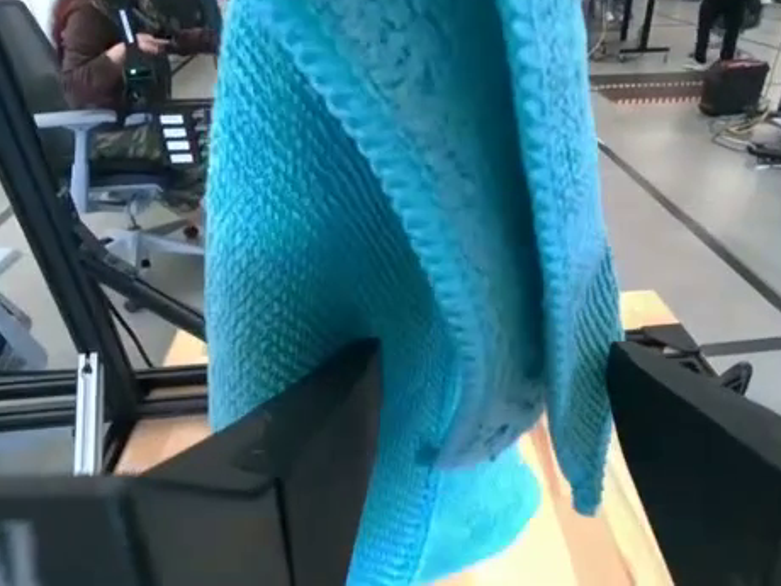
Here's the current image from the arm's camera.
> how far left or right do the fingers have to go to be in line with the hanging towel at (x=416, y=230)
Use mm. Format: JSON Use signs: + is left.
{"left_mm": 15}
